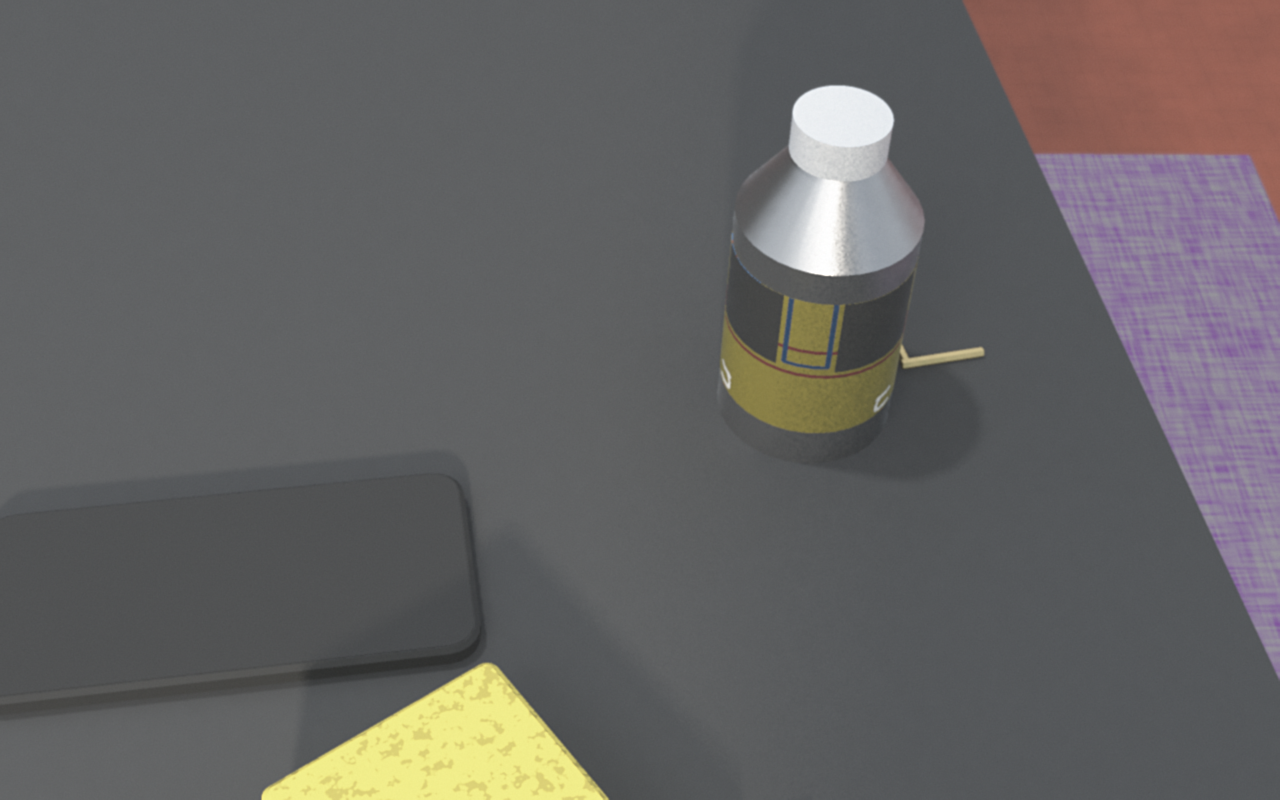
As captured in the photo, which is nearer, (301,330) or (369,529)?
(369,529)

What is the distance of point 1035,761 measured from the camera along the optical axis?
0.520m

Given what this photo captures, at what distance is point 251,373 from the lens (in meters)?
0.619

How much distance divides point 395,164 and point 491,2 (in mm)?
119

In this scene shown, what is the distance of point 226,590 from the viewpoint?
0.543m

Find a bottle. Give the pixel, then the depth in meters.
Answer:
[819,284], 0.541 meters

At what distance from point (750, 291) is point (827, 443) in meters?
0.065

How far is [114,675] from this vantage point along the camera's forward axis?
520 mm

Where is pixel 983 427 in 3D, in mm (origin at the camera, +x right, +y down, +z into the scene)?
(118, 9, 613)

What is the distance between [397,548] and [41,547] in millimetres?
110

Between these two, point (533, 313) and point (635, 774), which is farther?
point (533, 313)

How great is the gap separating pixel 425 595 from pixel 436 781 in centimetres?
8.9

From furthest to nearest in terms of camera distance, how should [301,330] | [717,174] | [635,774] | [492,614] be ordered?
[717,174]
[301,330]
[492,614]
[635,774]

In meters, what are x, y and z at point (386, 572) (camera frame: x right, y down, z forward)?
(-0.078, 0.053, 0.550)

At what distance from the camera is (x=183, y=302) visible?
643 mm

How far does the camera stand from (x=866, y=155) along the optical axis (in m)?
0.525

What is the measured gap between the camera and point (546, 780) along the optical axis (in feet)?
1.531

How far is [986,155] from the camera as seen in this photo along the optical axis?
0.718m
